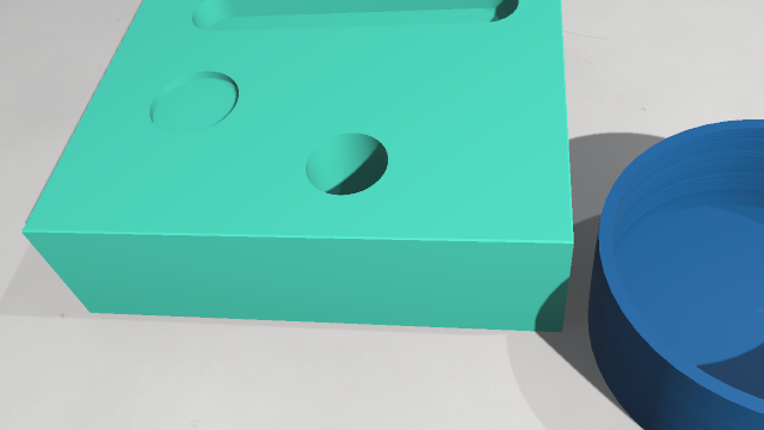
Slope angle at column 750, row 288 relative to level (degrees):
0
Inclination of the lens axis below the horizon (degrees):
51
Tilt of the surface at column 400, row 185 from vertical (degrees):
90
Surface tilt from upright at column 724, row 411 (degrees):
0
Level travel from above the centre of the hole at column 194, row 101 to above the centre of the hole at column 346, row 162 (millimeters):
63
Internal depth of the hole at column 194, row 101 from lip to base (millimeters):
3
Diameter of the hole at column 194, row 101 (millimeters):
30
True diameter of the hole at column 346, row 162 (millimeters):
25
